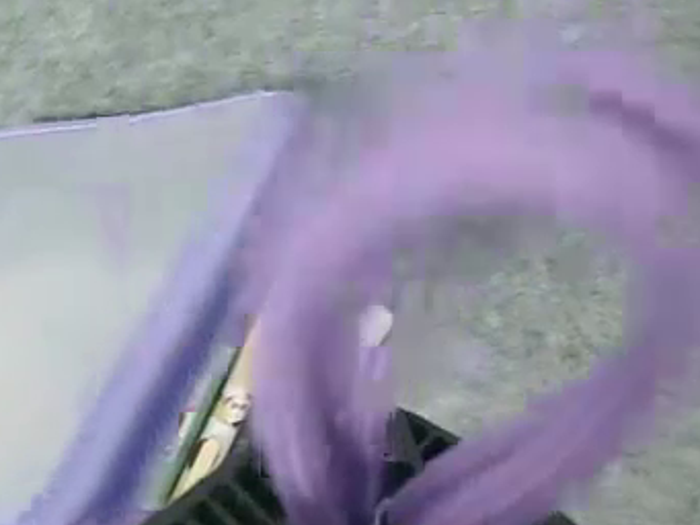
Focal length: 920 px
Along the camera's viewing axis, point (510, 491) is 10.7 cm out.
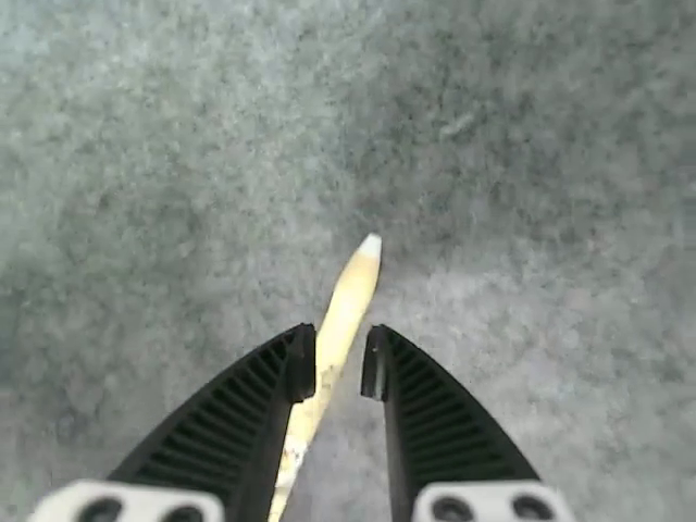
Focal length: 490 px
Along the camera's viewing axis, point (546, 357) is 15.0 cm out.
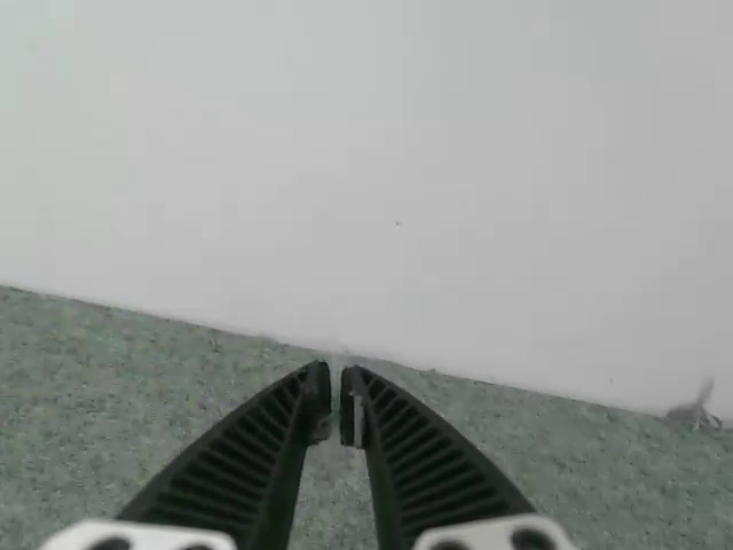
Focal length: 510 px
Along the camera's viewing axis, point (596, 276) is 40.0 cm out.
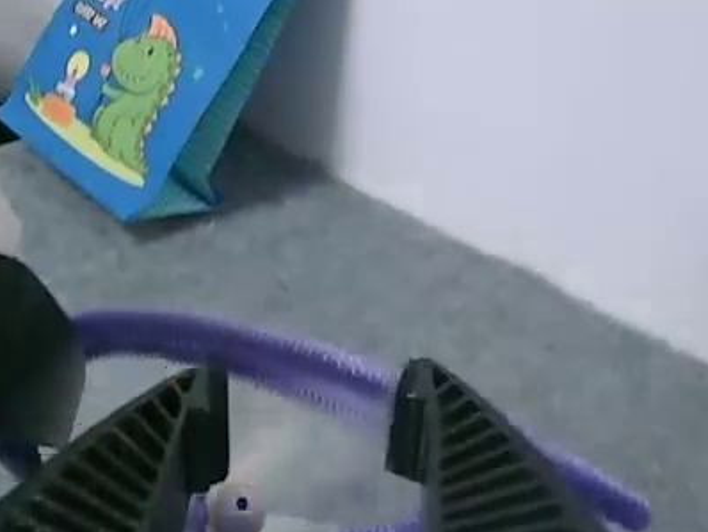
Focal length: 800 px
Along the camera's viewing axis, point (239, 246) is 51.9 cm out.
